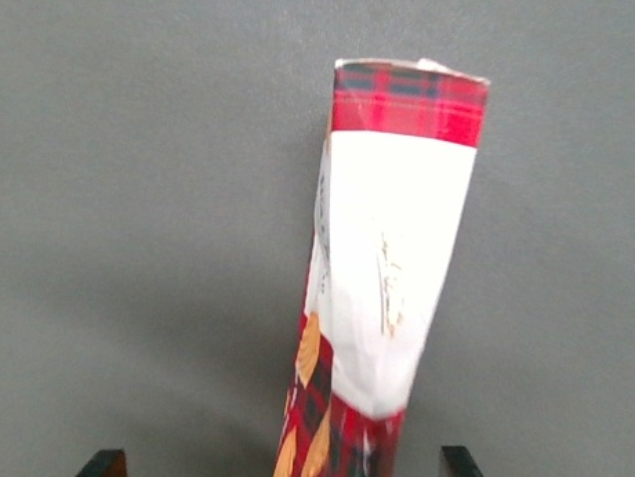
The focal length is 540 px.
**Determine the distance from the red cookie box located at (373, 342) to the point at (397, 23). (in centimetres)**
16.2

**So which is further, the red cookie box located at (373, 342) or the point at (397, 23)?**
point at (397, 23)

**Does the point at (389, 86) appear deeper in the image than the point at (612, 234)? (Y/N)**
N

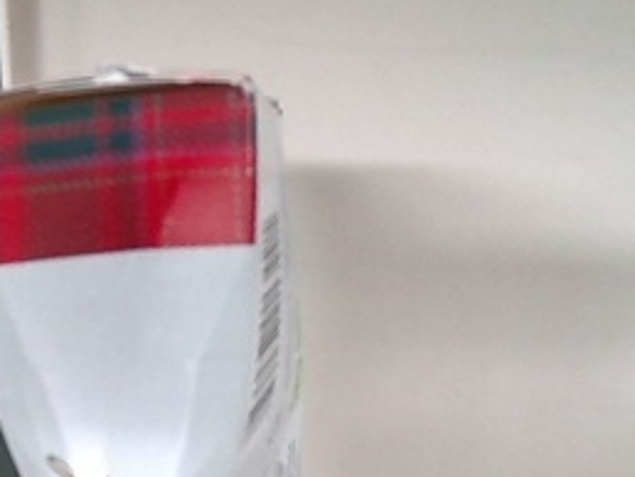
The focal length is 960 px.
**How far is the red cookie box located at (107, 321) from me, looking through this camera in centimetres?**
11.2

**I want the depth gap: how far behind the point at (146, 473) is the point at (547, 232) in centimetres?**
19.5

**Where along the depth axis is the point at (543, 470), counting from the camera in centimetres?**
31.2

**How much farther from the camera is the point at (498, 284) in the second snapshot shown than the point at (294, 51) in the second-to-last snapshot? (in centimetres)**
5.5

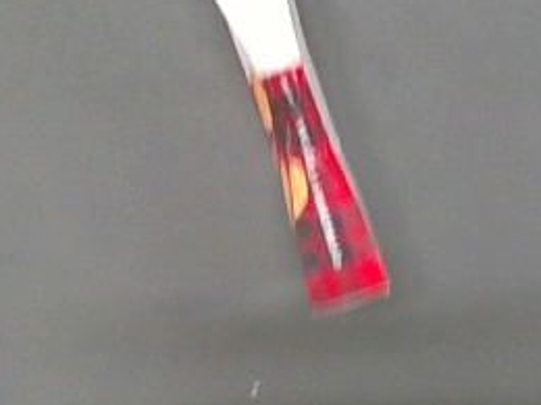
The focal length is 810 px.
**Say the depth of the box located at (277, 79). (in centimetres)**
38.8

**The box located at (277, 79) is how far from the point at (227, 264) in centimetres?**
16.4

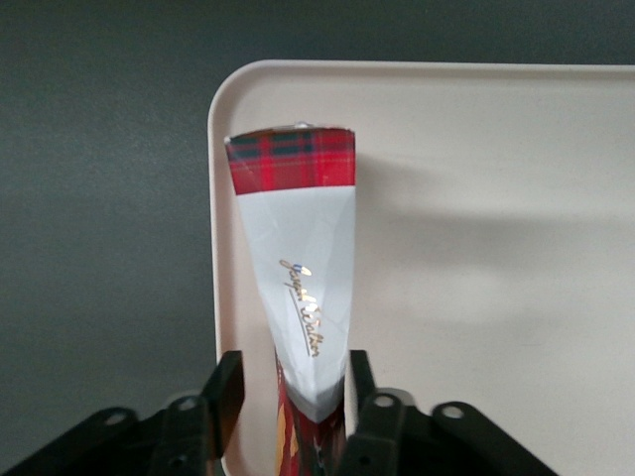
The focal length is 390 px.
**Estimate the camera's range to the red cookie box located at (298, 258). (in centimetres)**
13.5

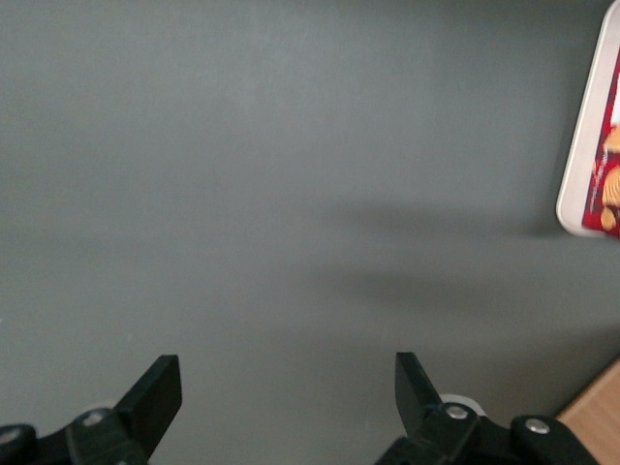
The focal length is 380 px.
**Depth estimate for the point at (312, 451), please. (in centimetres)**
60.8

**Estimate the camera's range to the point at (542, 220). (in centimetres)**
46.7

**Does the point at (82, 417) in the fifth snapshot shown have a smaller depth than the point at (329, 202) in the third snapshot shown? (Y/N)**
Y

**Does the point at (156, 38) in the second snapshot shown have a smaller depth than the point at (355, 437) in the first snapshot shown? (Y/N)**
N

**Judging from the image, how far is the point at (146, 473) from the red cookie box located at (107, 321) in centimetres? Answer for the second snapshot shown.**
1.9

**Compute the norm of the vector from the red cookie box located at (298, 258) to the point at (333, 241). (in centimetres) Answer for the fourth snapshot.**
1.4

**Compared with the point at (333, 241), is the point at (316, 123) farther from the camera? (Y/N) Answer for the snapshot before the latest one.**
Y

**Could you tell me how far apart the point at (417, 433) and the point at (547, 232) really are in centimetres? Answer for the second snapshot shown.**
7.6

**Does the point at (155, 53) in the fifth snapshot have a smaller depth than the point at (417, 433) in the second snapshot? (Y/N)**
N

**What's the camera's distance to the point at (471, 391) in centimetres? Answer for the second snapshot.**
30.7

